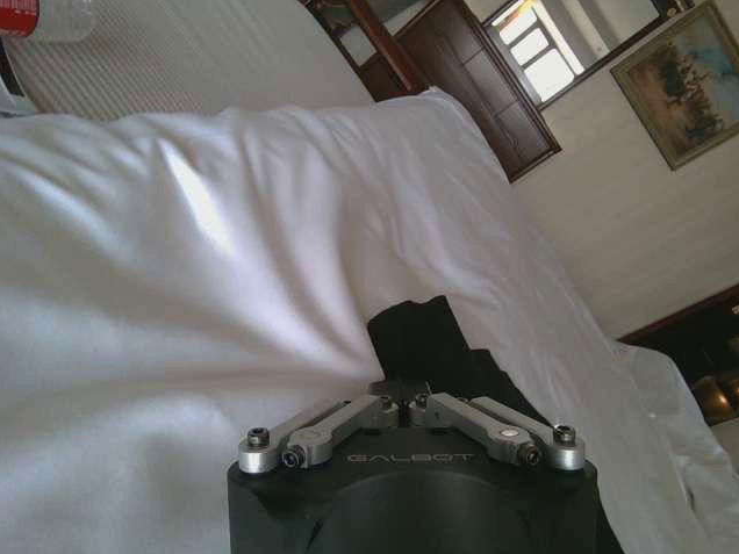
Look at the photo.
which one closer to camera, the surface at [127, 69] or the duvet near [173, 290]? The duvet near [173, 290].
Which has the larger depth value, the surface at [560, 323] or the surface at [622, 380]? The surface at [622, 380].
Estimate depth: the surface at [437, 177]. 25 inches.
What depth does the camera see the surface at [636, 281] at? 132 inches.
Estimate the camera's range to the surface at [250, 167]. 10 inches.
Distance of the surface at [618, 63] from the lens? 114 inches.
